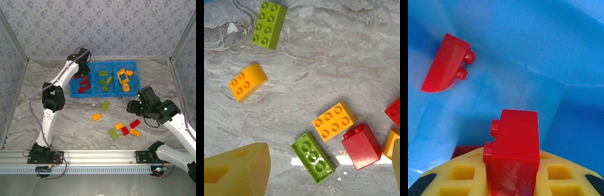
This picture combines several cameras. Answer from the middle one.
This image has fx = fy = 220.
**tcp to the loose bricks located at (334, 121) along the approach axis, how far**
153 mm in the pointing direction.

